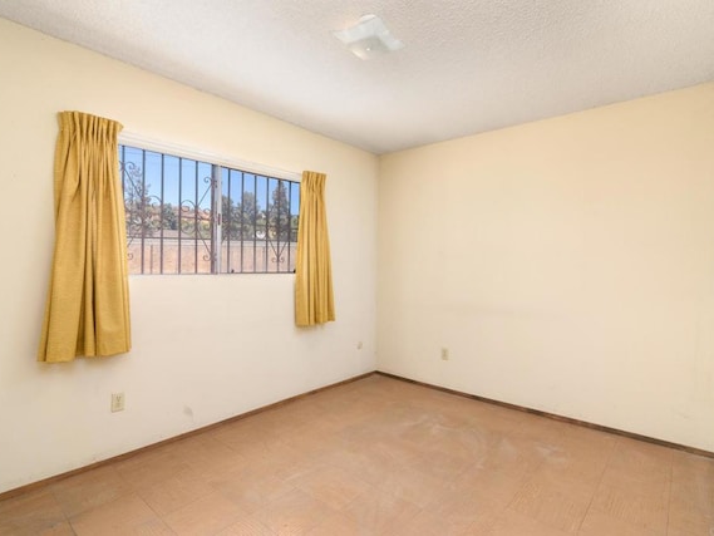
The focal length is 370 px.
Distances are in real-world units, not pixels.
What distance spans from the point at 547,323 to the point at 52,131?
3.72 meters

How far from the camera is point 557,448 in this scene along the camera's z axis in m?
2.63

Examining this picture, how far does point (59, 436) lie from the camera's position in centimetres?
207

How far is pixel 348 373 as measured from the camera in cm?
401

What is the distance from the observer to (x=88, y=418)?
2.18 meters

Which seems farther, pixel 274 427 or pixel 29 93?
pixel 274 427

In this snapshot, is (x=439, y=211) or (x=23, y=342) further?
(x=439, y=211)

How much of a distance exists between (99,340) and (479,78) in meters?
2.89

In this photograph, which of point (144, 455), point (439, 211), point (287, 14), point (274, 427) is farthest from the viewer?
point (439, 211)

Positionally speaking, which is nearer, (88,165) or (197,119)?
(88,165)

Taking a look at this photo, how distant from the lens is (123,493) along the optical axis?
1.97 metres

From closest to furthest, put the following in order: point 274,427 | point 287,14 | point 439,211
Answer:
point 287,14 < point 274,427 < point 439,211

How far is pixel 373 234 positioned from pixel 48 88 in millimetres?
3051

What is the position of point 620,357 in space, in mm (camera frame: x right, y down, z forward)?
(1966, 666, 2882)

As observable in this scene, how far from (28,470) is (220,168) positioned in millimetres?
2205

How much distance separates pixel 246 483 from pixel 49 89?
8.16ft

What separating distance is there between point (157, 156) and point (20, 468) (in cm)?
200

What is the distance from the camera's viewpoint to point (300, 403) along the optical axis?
337cm

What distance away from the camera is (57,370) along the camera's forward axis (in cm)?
207

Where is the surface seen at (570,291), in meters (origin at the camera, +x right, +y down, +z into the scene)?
(1.72, 0.19, 3.10)

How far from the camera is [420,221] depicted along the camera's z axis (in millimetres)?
4011

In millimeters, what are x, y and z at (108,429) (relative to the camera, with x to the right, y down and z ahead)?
(-1544, 1004, 2262)

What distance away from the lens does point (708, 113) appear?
2571 mm
